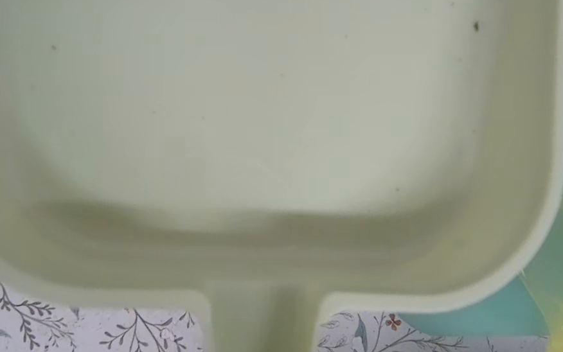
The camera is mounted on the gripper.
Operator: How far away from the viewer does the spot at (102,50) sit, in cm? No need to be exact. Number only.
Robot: 10
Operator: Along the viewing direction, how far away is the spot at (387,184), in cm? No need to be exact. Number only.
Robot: 11
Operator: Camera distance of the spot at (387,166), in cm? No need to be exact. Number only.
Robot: 11
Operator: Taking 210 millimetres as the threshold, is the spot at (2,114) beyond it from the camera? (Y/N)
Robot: N
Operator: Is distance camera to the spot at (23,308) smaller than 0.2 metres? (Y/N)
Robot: N
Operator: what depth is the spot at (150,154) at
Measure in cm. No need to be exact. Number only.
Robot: 10
